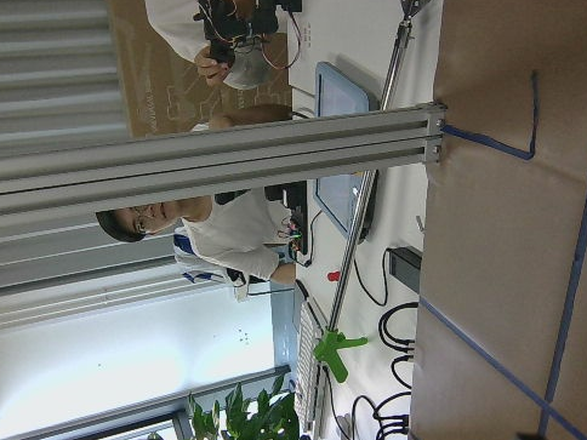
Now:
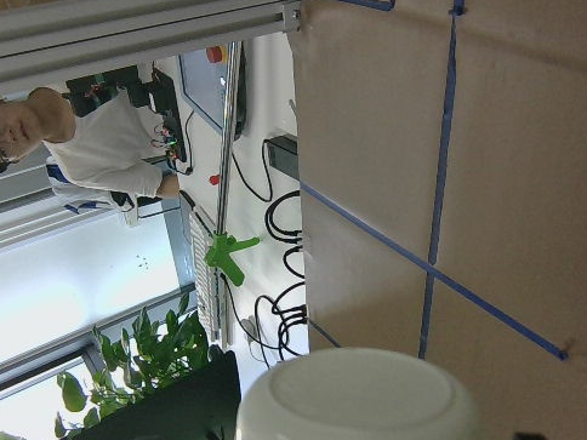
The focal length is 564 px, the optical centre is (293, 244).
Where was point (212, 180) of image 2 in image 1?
[330, 276]
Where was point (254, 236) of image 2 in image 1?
[362, 336]
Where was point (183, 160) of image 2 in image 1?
[304, 253]
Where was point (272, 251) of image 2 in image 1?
[379, 355]
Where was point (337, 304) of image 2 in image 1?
[442, 422]
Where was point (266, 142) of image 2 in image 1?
[388, 251]
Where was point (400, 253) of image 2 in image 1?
[515, 385]
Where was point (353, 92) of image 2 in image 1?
[484, 225]
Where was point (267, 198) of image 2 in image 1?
[381, 302]
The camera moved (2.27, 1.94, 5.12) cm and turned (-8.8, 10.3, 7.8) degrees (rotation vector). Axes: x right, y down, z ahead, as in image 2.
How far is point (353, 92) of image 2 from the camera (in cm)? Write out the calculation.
Match in image 1: (484, 225)
Lens distortion: small
Without the rotation = (484, 225) rotated by (8.8, -10.3, -7.8) degrees = (369, 121)
Shift in y = 121 - 92 = 29 px
Pixels from centre = 121 - 244 = -123 px
Depth = (focal length * move down - pixels from centre * move ahead) / shift = (564 * 1.94 - (-123) * 5.12) / 29 = (1094.16 - (-629.76)) / 29 = 1723.92 / 29 = 59.4 cm
